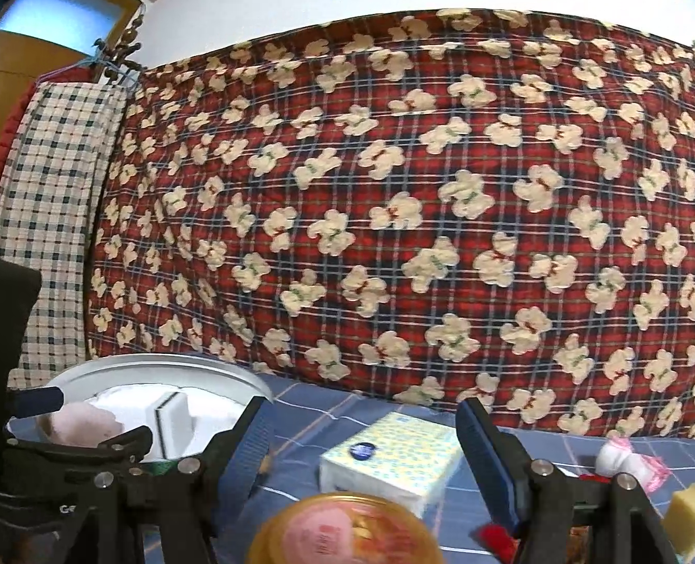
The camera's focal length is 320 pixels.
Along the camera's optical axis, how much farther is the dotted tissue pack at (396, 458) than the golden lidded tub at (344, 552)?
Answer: ~105mm
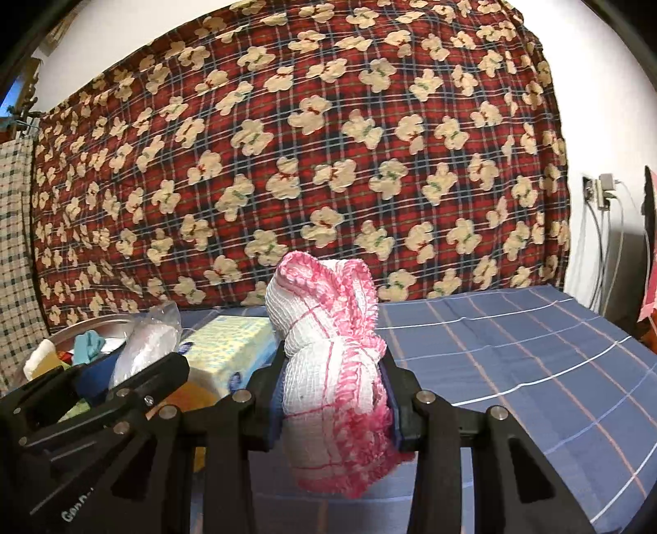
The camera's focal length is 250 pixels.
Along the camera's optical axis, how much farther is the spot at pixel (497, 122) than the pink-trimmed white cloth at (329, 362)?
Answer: ~278mm
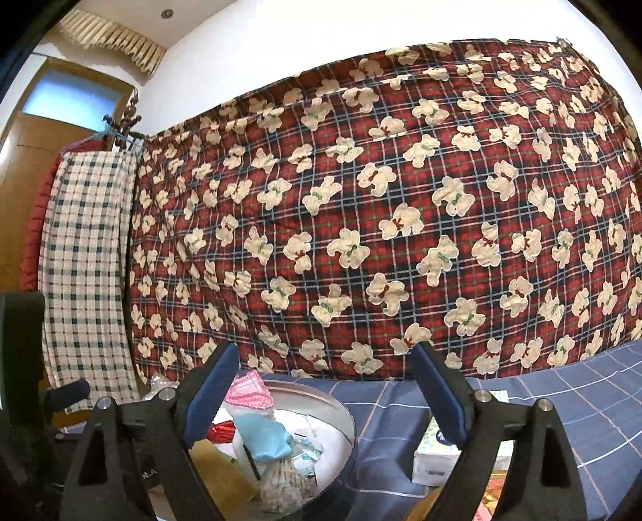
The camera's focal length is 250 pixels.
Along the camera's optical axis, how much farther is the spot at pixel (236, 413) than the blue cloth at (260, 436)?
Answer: ~36mm
